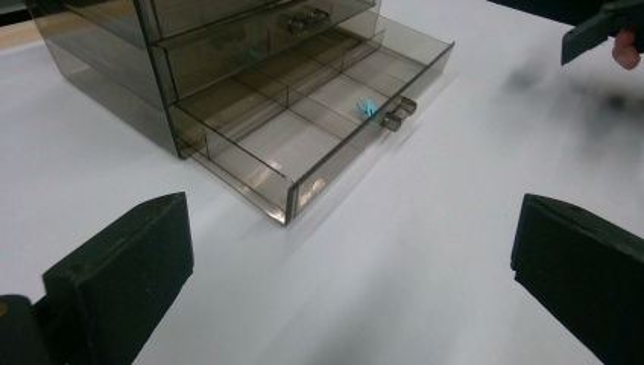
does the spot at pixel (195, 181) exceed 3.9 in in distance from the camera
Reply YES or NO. YES
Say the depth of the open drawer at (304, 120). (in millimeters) That's 237 mm.
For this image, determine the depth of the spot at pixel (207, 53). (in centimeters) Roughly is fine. The camera is 18 cm from the spot at pixel (207, 53).
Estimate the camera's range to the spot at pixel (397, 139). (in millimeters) Maybe 236 mm.
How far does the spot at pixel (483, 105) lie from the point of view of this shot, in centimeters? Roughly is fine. 28 cm, roughly.
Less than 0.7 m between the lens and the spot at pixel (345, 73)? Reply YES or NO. YES
